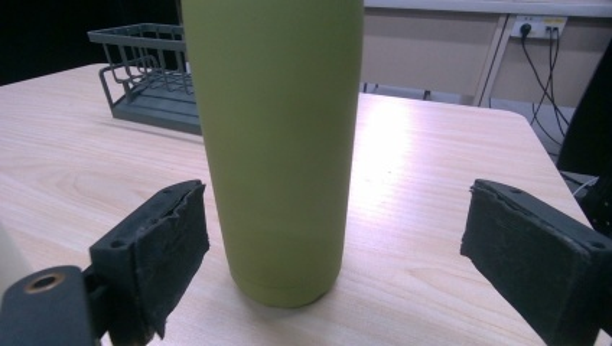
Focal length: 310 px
Estimate the camera's range to point column 162, row 257. Answer in m.
=> 0.071
From where this photo was taken, how far away is point column 329, row 18, in m?
=> 0.102
Tell me the distance from the viewpoint to point column 524, row 154. Answer in m.
=> 0.338
depth from camera for point column 514, row 104
Answer in m.
=> 1.480
what is distance of point column 110, row 317 to the camera
Answer in m.
=> 0.064
How do point column 384, row 201 and point column 592, row 144 compare, which is closer to the camera?
=> point column 384, row 201
For the log: distance between point column 514, row 104 and point column 592, row 144, in m?
=> 0.425
